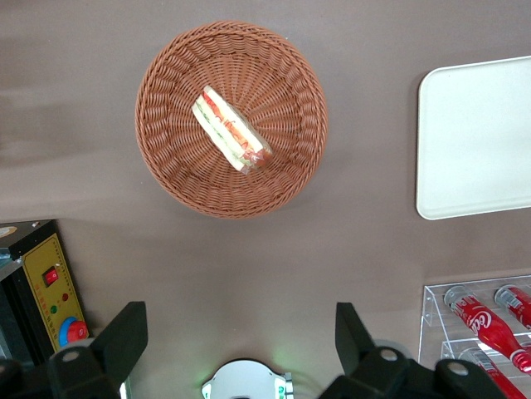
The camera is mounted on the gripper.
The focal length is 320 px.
wrist image vertical delta from the tool axis to the basket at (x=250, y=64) (m)	up by 0.210
the basket forward separation from the fingertips along the approach axis (m)	0.379
